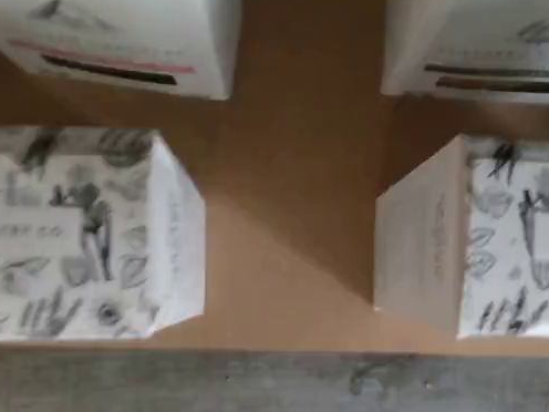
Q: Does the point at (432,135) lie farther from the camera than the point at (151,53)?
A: Yes.
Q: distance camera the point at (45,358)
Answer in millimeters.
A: 445 mm.
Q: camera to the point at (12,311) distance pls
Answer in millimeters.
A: 201 mm.
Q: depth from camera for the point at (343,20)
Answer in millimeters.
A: 399 mm.
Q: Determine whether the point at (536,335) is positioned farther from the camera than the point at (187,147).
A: No.
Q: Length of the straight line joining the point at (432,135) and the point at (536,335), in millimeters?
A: 208 mm.
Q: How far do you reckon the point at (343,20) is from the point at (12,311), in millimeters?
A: 271 mm.
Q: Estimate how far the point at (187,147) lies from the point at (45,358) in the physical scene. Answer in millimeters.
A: 175 mm.
